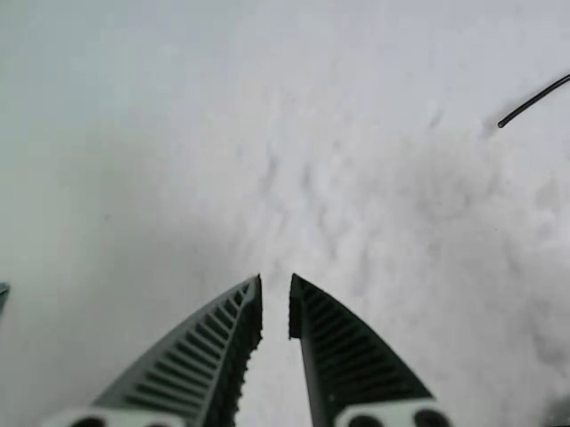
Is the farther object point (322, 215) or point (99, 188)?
point (99, 188)

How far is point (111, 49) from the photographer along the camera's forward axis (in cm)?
26.3

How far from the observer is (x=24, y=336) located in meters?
0.208

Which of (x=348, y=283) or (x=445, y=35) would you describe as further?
(x=445, y=35)

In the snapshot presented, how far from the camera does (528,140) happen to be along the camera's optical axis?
20.7 centimetres

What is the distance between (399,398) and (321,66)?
201 millimetres

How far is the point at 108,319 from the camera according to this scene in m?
0.205

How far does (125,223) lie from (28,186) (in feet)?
0.226

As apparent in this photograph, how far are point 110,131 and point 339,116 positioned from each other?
0.136 metres

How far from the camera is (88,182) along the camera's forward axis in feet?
0.764

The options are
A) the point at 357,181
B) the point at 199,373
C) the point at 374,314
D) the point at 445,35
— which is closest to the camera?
the point at 199,373

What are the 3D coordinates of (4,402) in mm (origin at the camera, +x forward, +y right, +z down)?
(198, -139, 93)

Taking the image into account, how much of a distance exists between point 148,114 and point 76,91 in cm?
5.4

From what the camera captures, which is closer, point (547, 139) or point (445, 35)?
point (547, 139)

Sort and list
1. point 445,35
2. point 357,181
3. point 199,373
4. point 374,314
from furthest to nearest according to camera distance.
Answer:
point 445,35
point 357,181
point 374,314
point 199,373

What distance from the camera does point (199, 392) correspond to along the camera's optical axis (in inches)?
3.20

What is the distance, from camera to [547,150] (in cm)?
20.5

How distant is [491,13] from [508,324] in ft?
0.578

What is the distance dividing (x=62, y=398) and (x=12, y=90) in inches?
7.77

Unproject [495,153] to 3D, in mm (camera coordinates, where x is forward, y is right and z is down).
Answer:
(208, 108, -32)

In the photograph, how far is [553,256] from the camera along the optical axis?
188mm

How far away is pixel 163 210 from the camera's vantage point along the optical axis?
0.725 ft

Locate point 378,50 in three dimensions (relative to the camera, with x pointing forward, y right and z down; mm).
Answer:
(237, 55, -97)
